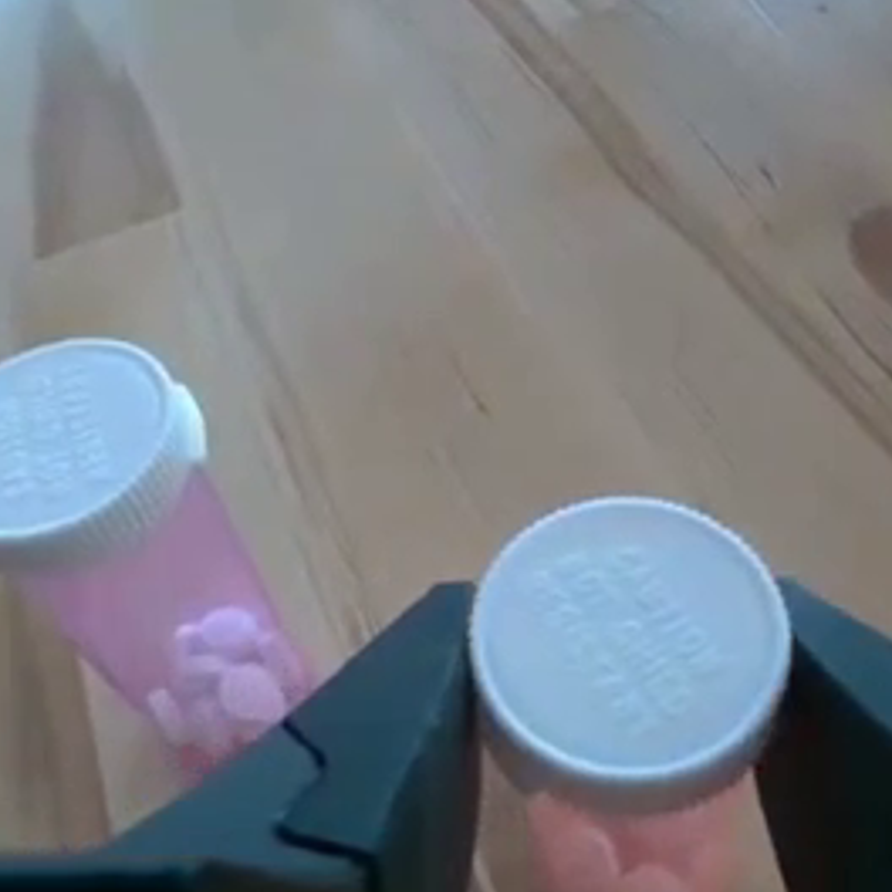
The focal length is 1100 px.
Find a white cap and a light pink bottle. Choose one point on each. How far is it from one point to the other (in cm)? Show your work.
White cap: pixel (630, 633), depth ≈ 8.8 cm
Light pink bottle: pixel (69, 491), depth ≈ 10.5 cm
Gap across the image ≈ 5.3 cm
Depth gap = 10.5 - 8.8 = 1.7 cm
Total distance = √(gap across the image² + depth gap²) = √(5.3² + 1.7²) = 5.6 cm
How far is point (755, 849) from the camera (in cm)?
13.6
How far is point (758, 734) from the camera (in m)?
0.083
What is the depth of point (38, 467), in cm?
10.7
